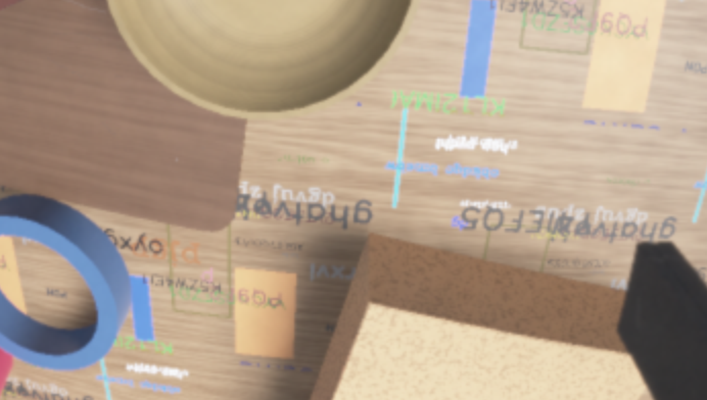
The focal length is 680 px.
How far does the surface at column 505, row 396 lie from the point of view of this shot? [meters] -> About 0.295 meters.
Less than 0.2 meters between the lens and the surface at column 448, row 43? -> No
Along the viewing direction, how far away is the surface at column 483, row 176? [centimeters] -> I'd say 30.7 centimeters.
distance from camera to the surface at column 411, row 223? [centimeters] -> Around 32.0 centimeters.
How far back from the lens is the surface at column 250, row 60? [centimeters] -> It's 27.3 centimeters away.
